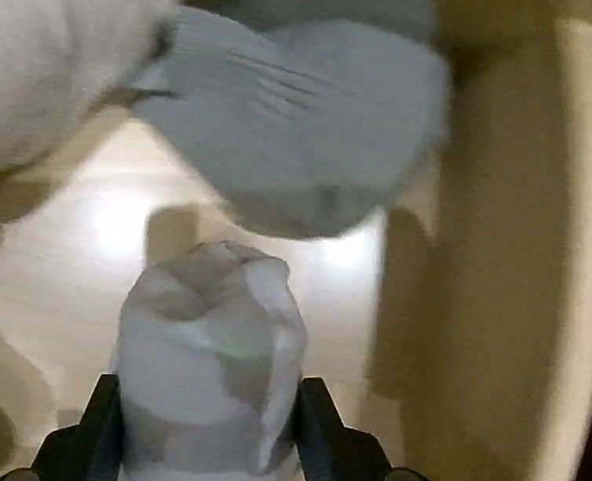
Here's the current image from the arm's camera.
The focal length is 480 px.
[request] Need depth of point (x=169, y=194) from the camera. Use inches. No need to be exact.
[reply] 6 inches
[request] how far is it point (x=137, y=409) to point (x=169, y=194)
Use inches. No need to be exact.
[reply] 3 inches
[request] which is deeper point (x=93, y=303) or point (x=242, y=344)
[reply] Point (x=93, y=303)
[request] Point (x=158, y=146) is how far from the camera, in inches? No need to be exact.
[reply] 6 inches
